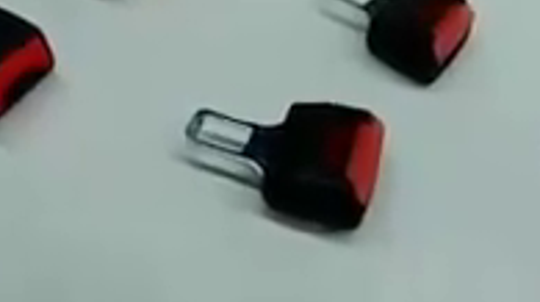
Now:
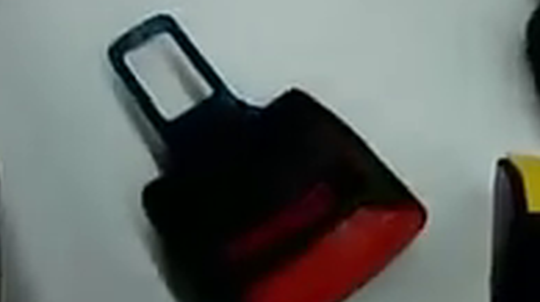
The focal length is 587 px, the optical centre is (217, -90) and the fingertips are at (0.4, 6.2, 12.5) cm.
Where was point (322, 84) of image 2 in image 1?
[298, 98]
